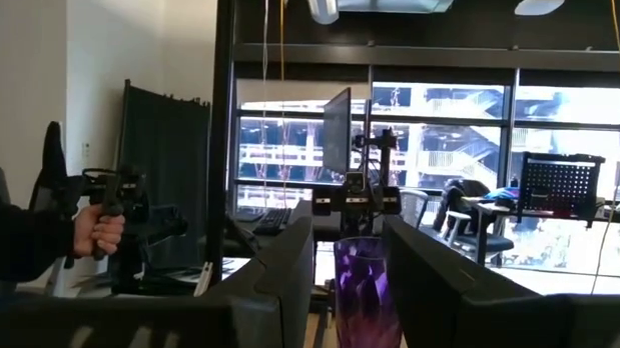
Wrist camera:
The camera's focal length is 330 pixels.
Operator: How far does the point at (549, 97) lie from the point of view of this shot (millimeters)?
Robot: The camera is 3559 millimeters from the point at (549, 97).
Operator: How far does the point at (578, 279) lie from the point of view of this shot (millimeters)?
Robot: The camera is 3244 millimeters from the point at (578, 279).
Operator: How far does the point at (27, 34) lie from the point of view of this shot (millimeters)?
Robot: The camera is 2607 millimeters from the point at (27, 34).
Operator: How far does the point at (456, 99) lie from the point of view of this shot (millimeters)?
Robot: The camera is 3705 millimeters from the point at (456, 99).
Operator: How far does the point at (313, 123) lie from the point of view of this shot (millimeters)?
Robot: The camera is 4021 millimeters from the point at (313, 123).
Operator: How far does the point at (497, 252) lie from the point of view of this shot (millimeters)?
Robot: The camera is 3302 millimeters from the point at (497, 252).
